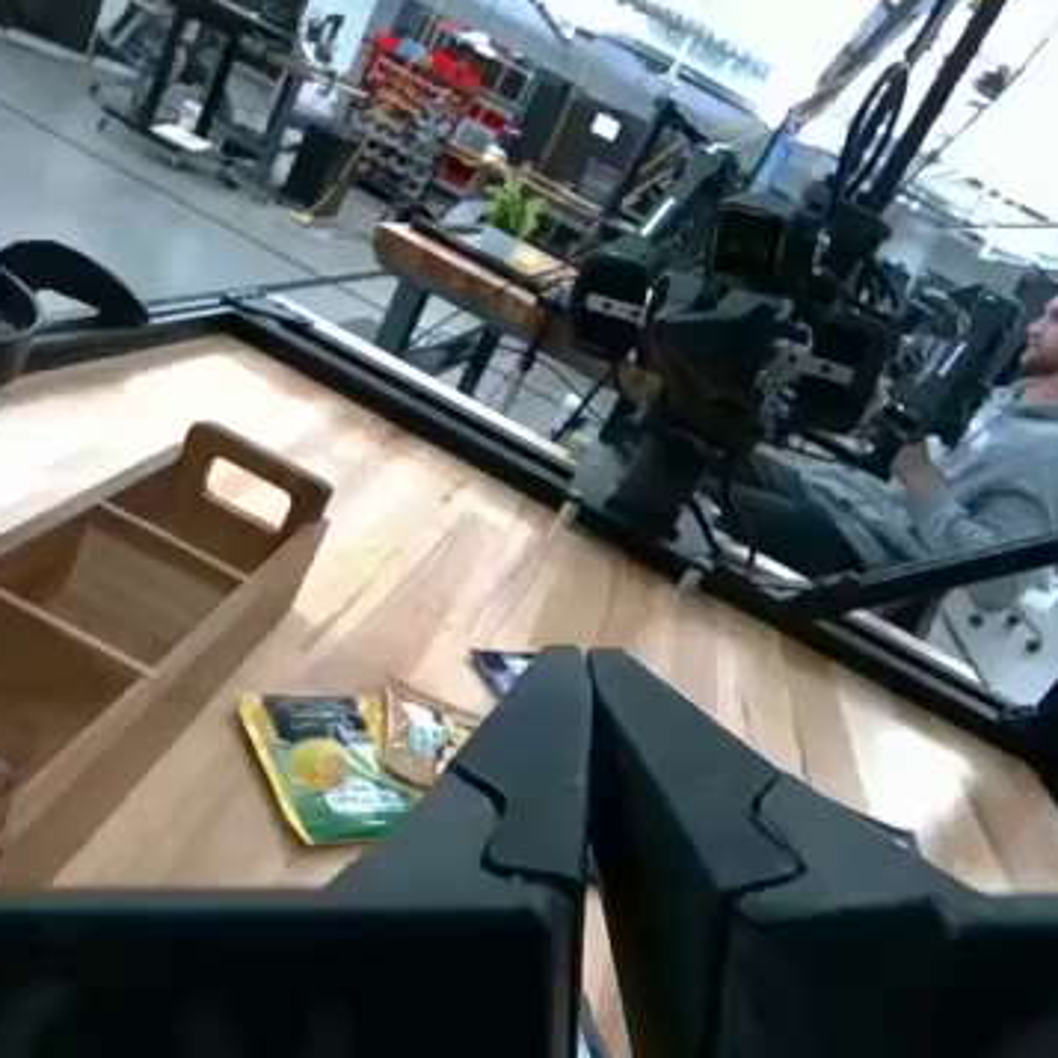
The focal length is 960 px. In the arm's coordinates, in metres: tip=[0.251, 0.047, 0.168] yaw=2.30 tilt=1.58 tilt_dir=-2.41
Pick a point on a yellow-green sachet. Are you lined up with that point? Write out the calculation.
Yellow-green sachet: at (321, 766)
Spot straight below the gripper: below the picture
Gap right in the picture ≈ -0.011 m
Gap up in the picture ≈ 0.192 m
Picture right, in the arm's axes = (cos(yaw), sin(yaw)) = (cos(2.30), sin(2.30)) = (-0.666, 0.746)
Picture up, in the arm's axes = (-sin(yaw), cos(yaw)) = (-0.746, -0.666)
Move = gap right × picture right + gap up × picture up = -0.011 × (-0.666, 0.746) + 0.192 × (-0.746, -0.666) = (-0.136, -0.136) m
New position = tip + move = (0.251, 0.047) + (-0.136, -0.136) = (0.115, -0.089) m
Distance to move = √((-0.136)² + (-0.136)²) = 0.192 m
Lined up (within 0.02 m)? 0.192 ≥ 0.02, so no
